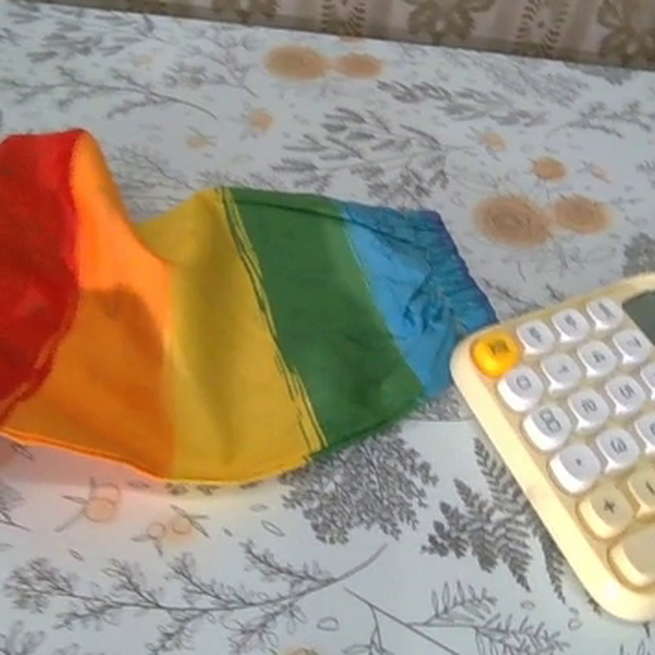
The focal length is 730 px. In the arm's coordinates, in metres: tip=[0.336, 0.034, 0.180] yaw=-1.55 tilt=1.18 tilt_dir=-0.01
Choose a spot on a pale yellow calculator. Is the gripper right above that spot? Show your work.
Pale yellow calculator: at (650, 435)
Spot straight below the gripper: below the image
Offset right in the image ≈ 0.134 m
Offset up in the image ≈ 0.109 m
Image right, in the arm's axes = (cos(yaw), sin(yaw)) = (cos(-1.55), sin(-1.55)) = (0.021, -1.000)
Image up, in the arm's axes = (-sin(yaw), cos(yaw)) = (1.000, 0.021)
Move = offset right × image right + offset up × image up = 0.134 × (0.021, -1.000) + 0.109 × (1.000, 0.021) = (0.112, -0.132) m
Goal = tip + move = (0.336, 0.034) + (0.112, -0.132) = (0.448, -0.098) m
Distance to move = √(0.112² + (-0.132)²) = 0.173 m
Lined up (within 0.02 m)? 0.173 ≥ 0.02, so no
